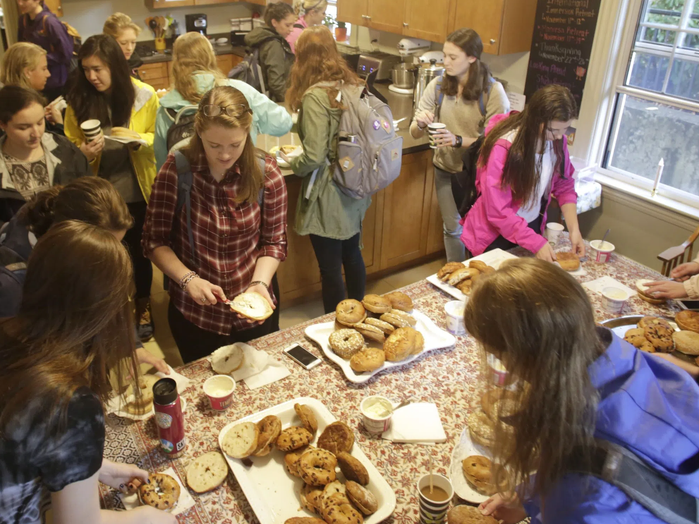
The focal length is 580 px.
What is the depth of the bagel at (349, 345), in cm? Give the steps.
Edges: (328, 343), (365, 343)
Real size ≈ 11.3 cm
Size in the image = 365 - 328 = 37 px
Depth = focal length * real size / size in the image = 580 * 11.3 / 37 = 177.1 cm
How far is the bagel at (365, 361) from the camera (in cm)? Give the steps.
Edges: (349, 360), (385, 360)
Real size ≈ 10.5 cm
Size in the image = 385 - 349 = 36 px
Depth = focal length * real size / size in the image = 580 * 10.5 / 36 = 169.2 cm
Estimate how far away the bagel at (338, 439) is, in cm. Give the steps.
Edges: (318, 438), (354, 438)
Real size ≈ 9.3 cm
Size in the image = 354 - 318 = 36 px
Depth = focal length * real size / size in the image = 580 * 9.3 / 36 = 149.8 cm
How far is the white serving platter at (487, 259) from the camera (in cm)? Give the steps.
Edges: (441, 290), (518, 257)
Real size ≈ 33.4 cm
Size in the image = sqrt((518 - 441)^2 + (290 - 257)^2) = 84 px
Depth = focal length * real size / size in the image = 580 * 33.4 / 84 = 230.6 cm
